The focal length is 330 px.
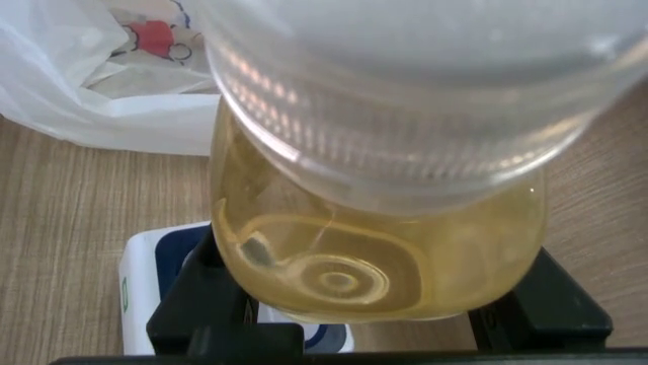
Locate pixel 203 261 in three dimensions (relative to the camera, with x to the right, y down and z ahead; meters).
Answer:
(-0.031, 0.021, 0.086)

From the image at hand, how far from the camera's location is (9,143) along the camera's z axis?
7.98 inches

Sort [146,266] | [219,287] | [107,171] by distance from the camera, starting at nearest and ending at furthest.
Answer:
[219,287]
[146,266]
[107,171]

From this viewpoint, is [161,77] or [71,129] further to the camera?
[161,77]

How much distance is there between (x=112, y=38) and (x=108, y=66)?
24mm

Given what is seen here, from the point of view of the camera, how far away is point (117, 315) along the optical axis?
187mm

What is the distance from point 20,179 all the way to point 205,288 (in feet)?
0.640

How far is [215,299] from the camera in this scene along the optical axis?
7.6cm

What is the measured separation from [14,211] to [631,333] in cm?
44.4

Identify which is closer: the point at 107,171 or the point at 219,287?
the point at 219,287

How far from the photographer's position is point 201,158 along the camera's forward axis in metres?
0.267

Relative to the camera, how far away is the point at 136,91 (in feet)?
0.905

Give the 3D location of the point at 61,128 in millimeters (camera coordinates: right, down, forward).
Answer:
(-164, -33, 204)

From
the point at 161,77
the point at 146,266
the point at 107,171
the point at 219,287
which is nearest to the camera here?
the point at 219,287

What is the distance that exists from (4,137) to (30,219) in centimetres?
5.9

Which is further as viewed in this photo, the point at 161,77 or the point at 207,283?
the point at 161,77

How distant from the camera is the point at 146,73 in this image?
0.954ft

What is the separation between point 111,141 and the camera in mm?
220

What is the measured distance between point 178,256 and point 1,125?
0.145 m

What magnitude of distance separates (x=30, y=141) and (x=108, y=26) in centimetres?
11.7

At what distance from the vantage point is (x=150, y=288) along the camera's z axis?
17.2cm

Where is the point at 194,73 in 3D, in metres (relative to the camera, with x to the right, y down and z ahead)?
(-0.122, -0.102, 0.311)

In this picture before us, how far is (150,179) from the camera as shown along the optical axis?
0.780ft
